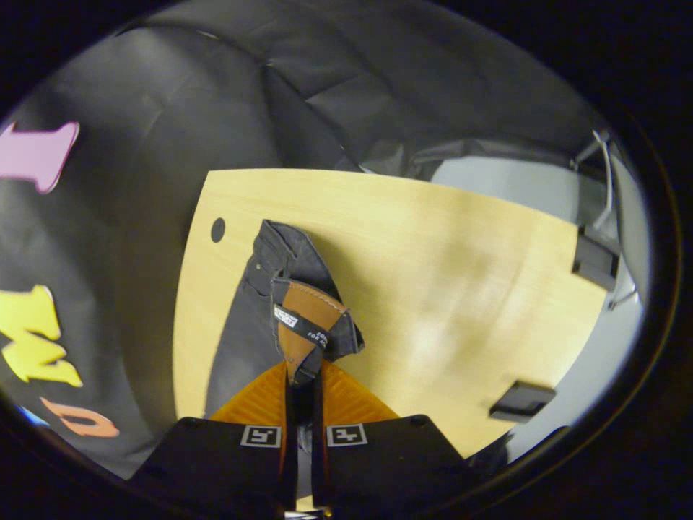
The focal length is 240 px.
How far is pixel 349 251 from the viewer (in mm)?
195

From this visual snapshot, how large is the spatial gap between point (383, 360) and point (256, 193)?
24.4 cm

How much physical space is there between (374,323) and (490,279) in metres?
0.097

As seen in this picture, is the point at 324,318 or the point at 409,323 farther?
the point at 409,323

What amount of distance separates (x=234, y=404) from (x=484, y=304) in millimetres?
163

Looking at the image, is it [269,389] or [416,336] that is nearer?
[269,389]

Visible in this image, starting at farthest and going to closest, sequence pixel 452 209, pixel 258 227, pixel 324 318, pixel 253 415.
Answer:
pixel 258 227
pixel 452 209
pixel 324 318
pixel 253 415

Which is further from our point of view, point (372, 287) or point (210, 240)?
point (210, 240)

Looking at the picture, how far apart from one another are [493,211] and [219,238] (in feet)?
1.043

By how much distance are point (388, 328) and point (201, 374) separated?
324 millimetres

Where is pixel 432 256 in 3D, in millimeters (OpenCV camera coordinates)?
(64, -3, 163)

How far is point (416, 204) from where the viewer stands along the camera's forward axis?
17.1 cm

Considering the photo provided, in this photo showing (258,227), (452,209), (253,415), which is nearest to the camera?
(253,415)

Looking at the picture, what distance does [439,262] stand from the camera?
0.527ft

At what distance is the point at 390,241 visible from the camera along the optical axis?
179 millimetres

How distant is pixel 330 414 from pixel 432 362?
0.103m

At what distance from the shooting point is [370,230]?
188mm

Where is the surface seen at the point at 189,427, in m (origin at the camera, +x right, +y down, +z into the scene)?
(-0.050, 0.067, 0.045)

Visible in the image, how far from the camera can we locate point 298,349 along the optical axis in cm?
11.4

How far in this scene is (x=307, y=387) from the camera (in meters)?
0.103

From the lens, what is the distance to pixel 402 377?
15.8cm

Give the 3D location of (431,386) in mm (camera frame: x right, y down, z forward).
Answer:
(71, 107, 147)

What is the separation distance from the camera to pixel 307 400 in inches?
3.65
